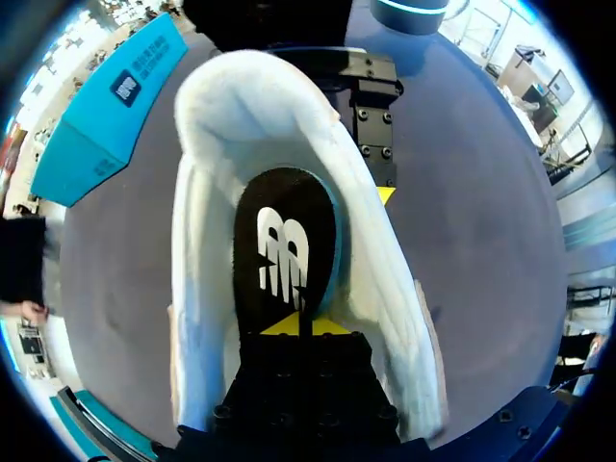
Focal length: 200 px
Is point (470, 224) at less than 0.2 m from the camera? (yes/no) yes
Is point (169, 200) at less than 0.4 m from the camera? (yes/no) yes
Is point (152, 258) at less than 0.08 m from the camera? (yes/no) no
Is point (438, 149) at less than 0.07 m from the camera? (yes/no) no
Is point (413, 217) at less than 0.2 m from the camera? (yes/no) yes
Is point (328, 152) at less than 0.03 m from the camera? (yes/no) no
